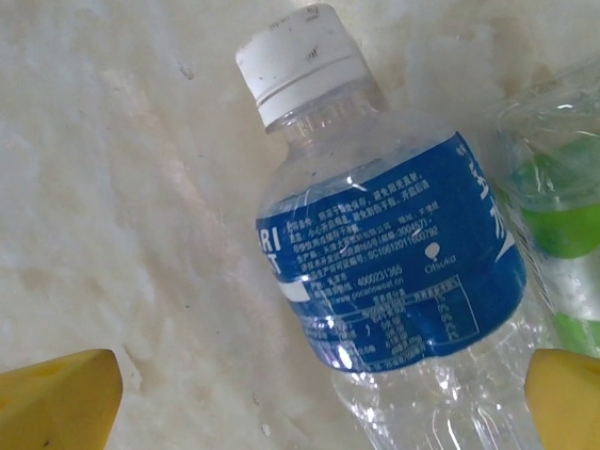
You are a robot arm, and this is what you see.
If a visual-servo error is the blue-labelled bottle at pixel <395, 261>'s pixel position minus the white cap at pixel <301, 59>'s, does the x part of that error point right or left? right
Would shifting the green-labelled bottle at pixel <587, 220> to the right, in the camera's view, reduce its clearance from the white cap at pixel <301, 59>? no
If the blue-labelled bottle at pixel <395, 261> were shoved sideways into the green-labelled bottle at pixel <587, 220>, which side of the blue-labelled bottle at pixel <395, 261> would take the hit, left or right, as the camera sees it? right
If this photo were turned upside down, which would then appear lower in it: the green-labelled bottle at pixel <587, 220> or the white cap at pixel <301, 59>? the white cap
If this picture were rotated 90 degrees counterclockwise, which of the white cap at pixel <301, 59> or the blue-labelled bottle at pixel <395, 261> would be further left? the white cap
